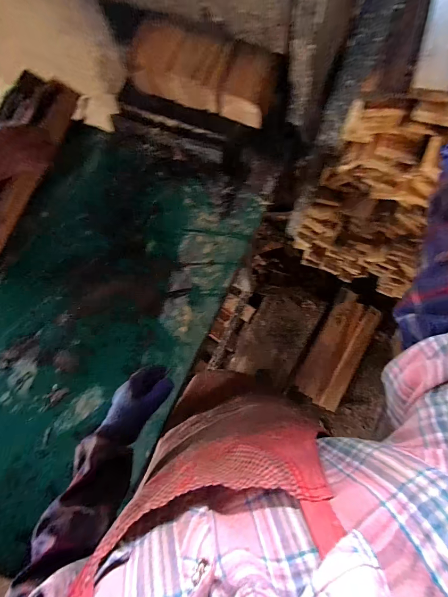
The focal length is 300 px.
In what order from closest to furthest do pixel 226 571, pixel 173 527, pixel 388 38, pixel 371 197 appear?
pixel 226 571, pixel 173 527, pixel 388 38, pixel 371 197

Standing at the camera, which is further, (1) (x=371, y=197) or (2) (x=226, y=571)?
(1) (x=371, y=197)

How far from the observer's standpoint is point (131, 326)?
65.8cm

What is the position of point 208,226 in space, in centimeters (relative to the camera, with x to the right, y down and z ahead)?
(-3.4, -16.0, 65.4)

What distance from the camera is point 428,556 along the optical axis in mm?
157

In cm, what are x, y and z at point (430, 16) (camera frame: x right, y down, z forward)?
(37.1, -50.8, 53.1)

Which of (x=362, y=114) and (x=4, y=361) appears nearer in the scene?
(x=362, y=114)

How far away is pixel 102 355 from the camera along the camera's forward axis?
656mm

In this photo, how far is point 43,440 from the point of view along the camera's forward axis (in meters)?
0.645

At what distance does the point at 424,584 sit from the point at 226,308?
1.254 meters

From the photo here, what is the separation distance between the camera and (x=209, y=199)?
0.675m

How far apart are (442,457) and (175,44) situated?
79.2 cm

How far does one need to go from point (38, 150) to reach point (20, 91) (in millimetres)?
136

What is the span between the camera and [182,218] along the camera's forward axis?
0.666 metres

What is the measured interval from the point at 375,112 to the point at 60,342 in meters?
0.782

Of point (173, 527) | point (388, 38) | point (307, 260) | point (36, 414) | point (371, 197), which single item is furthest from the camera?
point (307, 260)

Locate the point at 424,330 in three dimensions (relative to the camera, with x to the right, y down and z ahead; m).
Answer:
(0.215, 0.034, 0.320)

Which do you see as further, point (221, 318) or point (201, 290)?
point (221, 318)

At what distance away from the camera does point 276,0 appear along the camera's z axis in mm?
498

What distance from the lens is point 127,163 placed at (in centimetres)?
69.2

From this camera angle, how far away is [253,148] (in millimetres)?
1014

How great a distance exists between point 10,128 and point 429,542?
0.916 m

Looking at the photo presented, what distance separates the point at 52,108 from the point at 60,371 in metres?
0.612
